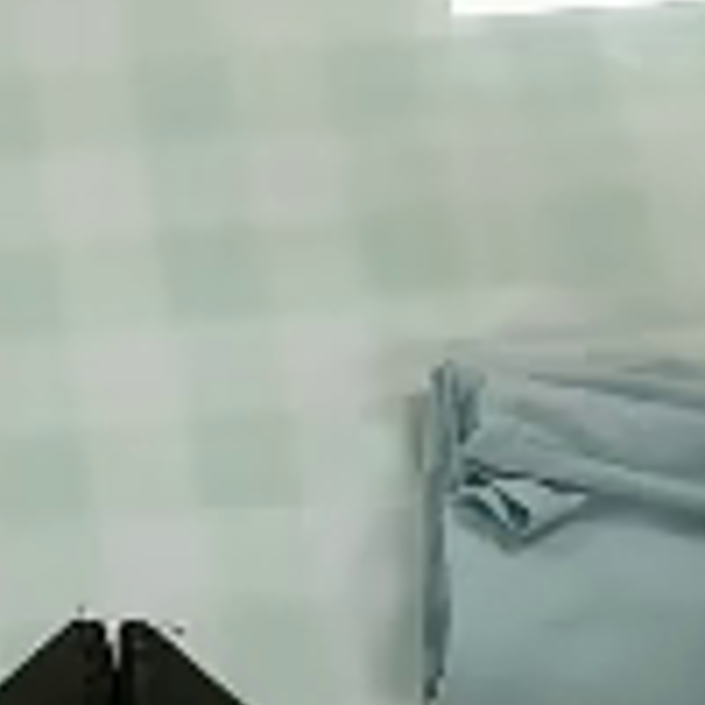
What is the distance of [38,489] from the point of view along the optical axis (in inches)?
23.88

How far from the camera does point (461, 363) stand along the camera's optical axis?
2.144 ft

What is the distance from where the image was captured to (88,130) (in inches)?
26.15

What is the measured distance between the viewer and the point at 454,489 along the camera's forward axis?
2.073 ft

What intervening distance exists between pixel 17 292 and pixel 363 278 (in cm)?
13.3

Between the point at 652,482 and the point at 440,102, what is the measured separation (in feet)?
0.57

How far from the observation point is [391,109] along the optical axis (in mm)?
690

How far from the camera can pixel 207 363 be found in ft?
2.09

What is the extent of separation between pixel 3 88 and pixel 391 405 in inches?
7.80

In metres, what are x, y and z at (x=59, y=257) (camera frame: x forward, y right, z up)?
(0.642, -0.111, 0.037)

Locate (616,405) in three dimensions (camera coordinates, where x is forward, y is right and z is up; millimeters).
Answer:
(655, 99, -20)

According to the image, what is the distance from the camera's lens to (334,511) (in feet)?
2.04

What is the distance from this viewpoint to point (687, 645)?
2.057 feet

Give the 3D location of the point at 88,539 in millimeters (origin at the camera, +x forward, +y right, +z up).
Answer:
(603, -95, -67)

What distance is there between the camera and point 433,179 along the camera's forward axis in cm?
68.1

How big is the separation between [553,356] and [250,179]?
135 mm

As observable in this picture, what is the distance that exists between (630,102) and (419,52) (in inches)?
3.44
